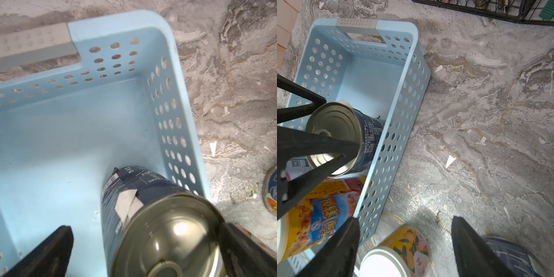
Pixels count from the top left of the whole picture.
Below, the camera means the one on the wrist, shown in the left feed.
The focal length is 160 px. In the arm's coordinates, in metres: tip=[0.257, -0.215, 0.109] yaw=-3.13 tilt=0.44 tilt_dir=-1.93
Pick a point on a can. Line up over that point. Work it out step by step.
Can: at (177, 230)
Going straight down, the gripper lands at: (145, 229)
Gap right in the image ≈ 0.016 m
Gap up in the image ≈ 0.005 m
Image right, in the arm's axes = (cos(yaw), sin(yaw)) = (cos(-3.13), sin(-3.13)) = (-1.000, -0.012)
Image up, in the arm's axes = (-sin(yaw), cos(yaw)) = (0.012, -1.000)
Move = gap right × image right + gap up × image up = 0.016 × (-1.000, -0.012) + 0.005 × (0.012, -1.000) = (-0.016, -0.005) m
Target = tip + move = (0.257, -0.215) + (-0.016, -0.005) = (0.241, -0.220) m
Distance to move = √((-0.016)² + (-0.005)²) = 0.017 m
Lined up before the move (within 0.02 m)? 0.017 < 0.02, so yes
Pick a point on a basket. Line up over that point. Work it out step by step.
Basket: at (167, 100)
Going straight down, the gripper lands at: (145, 229)
Gap right in the image ≈ 0.026 m
Gap up in the image ≈ 0.080 m
Image right, in the arm's axes = (cos(yaw), sin(yaw)) = (cos(-3.13), sin(-3.13)) = (-1.000, -0.012)
Image up, in the arm's axes = (-sin(yaw), cos(yaw)) = (0.012, -1.000)
Move = gap right × image right + gap up × image up = 0.026 × (-1.000, -0.012) + 0.080 × (0.012, -1.000) = (-0.025, -0.080) m
Target = tip + move = (0.257, -0.215) + (-0.025, -0.080) = (0.232, -0.295) m
Distance to move = √((-0.025)² + (-0.080)²) = 0.084 m
Lined up before the move (within 0.02 m)? 0.084 ≥ 0.02, so no
